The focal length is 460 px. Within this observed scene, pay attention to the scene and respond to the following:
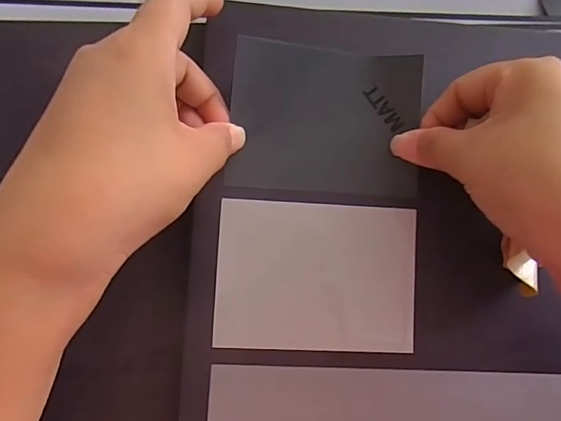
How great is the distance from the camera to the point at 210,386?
24.4 cm

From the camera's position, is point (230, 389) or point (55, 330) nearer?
point (55, 330)

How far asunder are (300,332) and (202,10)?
0.576ft

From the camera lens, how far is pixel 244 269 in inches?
10.10

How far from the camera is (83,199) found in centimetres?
16.2

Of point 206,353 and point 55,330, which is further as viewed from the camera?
point 206,353

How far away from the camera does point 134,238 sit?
7.04 inches

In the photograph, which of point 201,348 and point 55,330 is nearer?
point 55,330

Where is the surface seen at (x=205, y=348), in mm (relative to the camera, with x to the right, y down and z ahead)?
(-39, 73, 245)

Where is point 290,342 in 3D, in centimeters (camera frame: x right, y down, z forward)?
(0.6, 7.4, 25.8)

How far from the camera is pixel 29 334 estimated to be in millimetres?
164

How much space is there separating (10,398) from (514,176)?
20.6 centimetres

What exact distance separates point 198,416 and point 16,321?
117mm

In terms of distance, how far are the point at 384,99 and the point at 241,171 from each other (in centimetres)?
9.1

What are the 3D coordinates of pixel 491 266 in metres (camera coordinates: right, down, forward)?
(0.115, 0.030, 0.245)

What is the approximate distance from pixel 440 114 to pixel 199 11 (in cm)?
13.5

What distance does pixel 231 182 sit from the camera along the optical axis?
0.255 metres

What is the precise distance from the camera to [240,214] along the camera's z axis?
0.257 meters

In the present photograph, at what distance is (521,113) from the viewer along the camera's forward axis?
188 millimetres

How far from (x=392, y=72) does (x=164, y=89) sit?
0.135 meters

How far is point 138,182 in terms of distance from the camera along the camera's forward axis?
0.174 m
